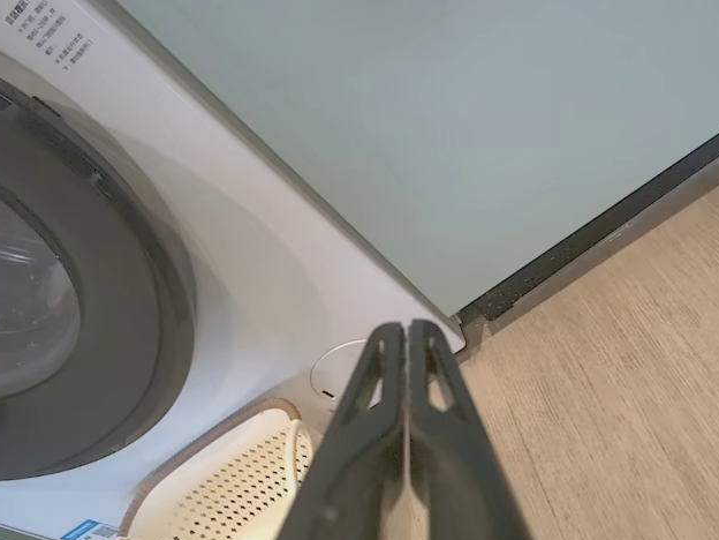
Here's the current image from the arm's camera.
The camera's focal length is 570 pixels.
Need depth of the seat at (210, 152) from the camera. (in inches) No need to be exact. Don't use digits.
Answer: no seat in view
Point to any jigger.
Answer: not in this picture
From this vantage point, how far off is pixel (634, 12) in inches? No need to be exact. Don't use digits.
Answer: seventeen inches
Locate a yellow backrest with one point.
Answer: yellow backrest not visible
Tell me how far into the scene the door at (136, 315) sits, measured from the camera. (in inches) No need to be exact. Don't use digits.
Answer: nineteen inches
